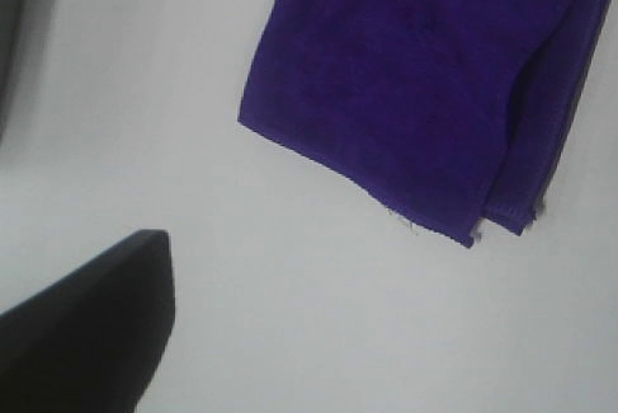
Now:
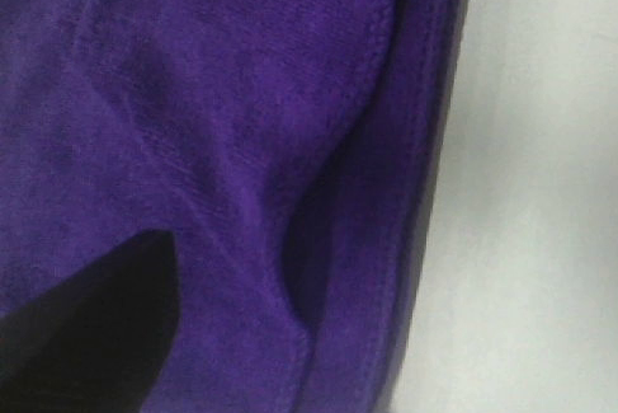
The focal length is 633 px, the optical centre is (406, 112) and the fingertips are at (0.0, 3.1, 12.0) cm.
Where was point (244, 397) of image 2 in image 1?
[462, 183]
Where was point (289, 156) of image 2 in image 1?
[515, 48]
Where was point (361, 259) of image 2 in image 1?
[542, 109]
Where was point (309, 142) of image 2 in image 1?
[527, 41]
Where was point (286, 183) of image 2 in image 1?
[512, 61]
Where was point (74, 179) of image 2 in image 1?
[363, 62]
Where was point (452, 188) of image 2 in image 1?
[599, 71]
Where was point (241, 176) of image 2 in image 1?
[483, 58]
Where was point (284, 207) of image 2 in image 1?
[508, 75]
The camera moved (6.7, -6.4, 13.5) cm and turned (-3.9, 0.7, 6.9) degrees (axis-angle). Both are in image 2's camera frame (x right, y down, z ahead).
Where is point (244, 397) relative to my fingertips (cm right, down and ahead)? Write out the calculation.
In image 1: (462, 183)
Lens distortion: small
Corrected for the turn = (462, 183) rotated by (3.9, -0.7, -6.9) degrees = (459, 133)
Parallax in y = 133 − 397 = -264 px
Pixels from centre = 133 − 112 = 21 px
Depth = (focal length × move down − pixels from centre × move ahead) ÷ parallax = (633 × (-6.4) − 21 × 13.5) ÷ (-264) = (-4051.2 − 283.5) ÷ (-264) = -4334.7 ÷ (-264) = 16.4 cm
Right of the camera = (x − centre x) × depth ÷ focal length = (244 − 406) × 16.4 ÷ 633 = -4.2 cm
Down from the camera = (y − centre y) × depth ÷ focal length = (397 − 112) × 16.4 ÷ 633 = 7.4 cm
Offset = (right, down, depth) − fingertips = (-4.2, 7.4, 16.4) − (0.0, 3.1, 12.0) = (-4.2, 4.3, 4.4) cm
Between the fingers? no
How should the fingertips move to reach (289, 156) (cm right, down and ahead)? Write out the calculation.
In image 1: (515, 48)
Lens distortion: small
Corrected for the turn = (515, 48) rotated by (3.9, -0.7, -6.9) degrees = (497, -8)
Parallax in x = 497 − 289 = 208 px
Pixels from centre = 497 − 406 = 91 px
Depth = (focal length × move right − pixels from centre × move ahead) ÷ parallax = (633 × 6.7 − 91 × 13.5) ÷ 208 = (4241.1 − 1228.5) ÷ 208 = 3012.6 ÷ 208 = 14.5 cm
Right of the camera = (x − centre x) × depth ÷ focal length = (289 − 406) × 14.5 ÷ 633 = -2.7 cm
Down from the camera = (y − centre y) × depth ÷ focal length = (156 − 112) × 14.5 ÷ 633 = 1.0 cm
Offset = (right, down, depth) − fingertips = (-2.7, 1.0, 14.5) − (0.0, 3.1, 12.0) = (-2.7, -2.1, 2.5) cm
Between the fingers? no
